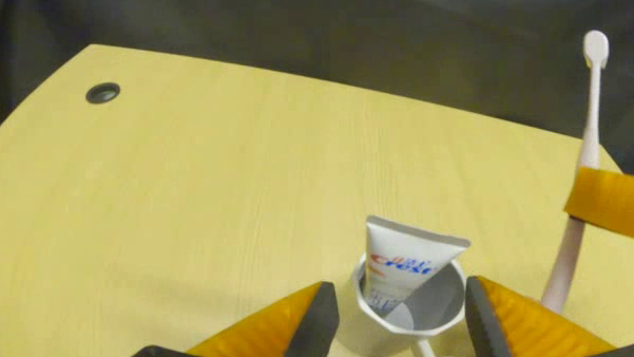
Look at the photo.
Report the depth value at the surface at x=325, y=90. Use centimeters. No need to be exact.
57 cm

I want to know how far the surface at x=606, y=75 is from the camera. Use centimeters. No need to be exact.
47 cm

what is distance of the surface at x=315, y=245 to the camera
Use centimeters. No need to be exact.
34 cm

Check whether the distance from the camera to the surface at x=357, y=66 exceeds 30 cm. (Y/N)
Y

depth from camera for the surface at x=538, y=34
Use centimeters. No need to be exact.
46 cm

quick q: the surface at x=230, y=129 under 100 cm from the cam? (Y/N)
Y

